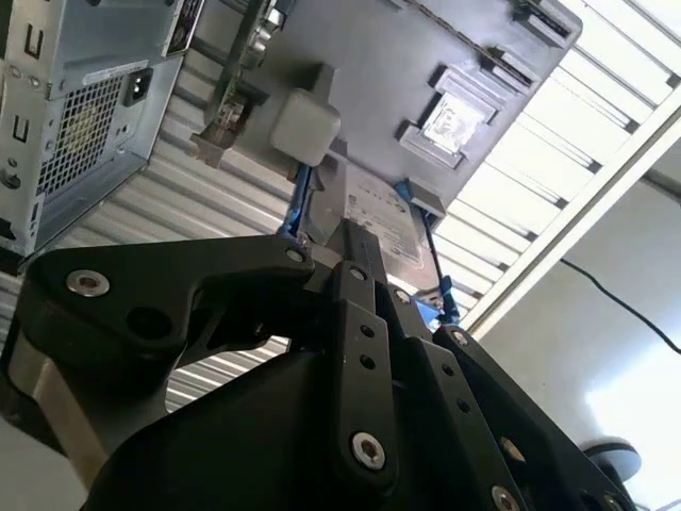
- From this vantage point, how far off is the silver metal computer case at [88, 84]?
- About 19.4 cm
